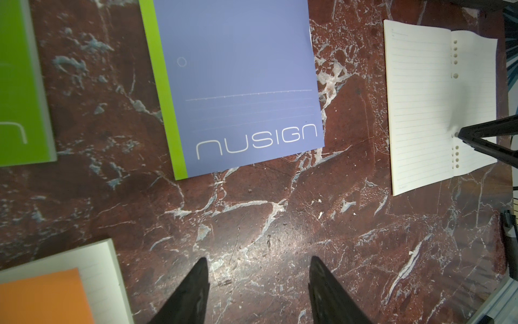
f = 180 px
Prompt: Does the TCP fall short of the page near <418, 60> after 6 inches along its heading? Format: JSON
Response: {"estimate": true}

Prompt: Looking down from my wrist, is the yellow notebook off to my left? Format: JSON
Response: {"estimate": true}

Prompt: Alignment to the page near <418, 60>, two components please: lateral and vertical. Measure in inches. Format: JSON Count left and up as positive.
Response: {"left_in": -8.8, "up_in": 3.6}

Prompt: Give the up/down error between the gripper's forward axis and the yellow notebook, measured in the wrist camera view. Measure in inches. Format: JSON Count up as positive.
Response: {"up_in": -0.7}

